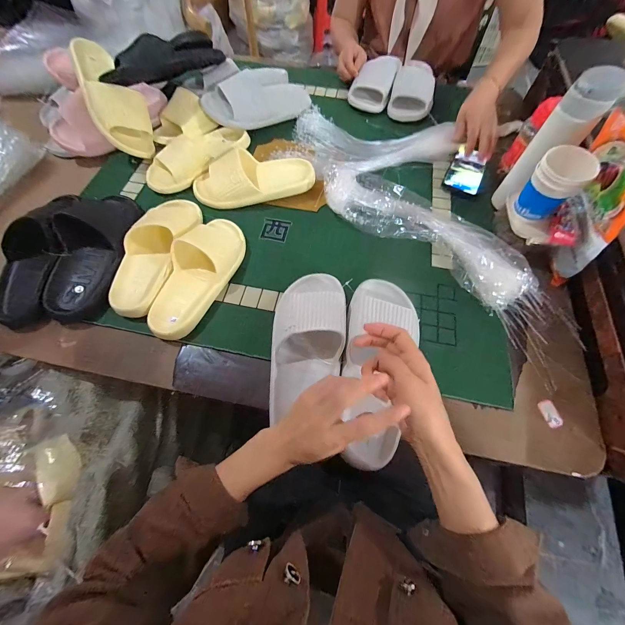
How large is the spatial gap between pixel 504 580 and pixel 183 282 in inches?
21.16

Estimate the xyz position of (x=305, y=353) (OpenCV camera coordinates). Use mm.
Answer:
(-11, 61, 413)

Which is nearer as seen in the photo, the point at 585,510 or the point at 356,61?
the point at 356,61

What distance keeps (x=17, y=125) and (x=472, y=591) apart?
3.677 feet

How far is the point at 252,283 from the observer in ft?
1.639

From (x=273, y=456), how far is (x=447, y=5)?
116.3cm

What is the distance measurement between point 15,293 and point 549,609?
2.631 feet

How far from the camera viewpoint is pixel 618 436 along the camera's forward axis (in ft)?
1.255

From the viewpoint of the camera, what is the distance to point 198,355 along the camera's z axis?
444 mm

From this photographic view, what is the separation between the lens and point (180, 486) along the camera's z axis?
307 millimetres

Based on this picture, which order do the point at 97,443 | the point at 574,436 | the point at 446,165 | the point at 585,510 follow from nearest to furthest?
the point at 574,436, the point at 97,443, the point at 446,165, the point at 585,510

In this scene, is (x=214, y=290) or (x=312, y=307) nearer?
(x=312, y=307)

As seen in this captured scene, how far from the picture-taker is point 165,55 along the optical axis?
60.2cm

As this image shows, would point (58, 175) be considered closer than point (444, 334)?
No

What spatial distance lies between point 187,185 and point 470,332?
63.3 centimetres

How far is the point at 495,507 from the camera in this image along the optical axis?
953 mm

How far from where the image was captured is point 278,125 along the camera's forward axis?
0.692m

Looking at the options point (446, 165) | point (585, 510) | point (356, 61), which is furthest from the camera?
point (585, 510)

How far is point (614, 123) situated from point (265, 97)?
0.654 meters

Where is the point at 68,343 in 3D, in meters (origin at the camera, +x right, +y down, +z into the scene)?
(-0.409, 0.052, 0.461)

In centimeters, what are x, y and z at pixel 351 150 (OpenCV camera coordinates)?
(9.4, -39.3, 66.9)

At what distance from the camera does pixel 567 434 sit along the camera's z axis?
1.280 feet

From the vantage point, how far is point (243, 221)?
0.564 metres
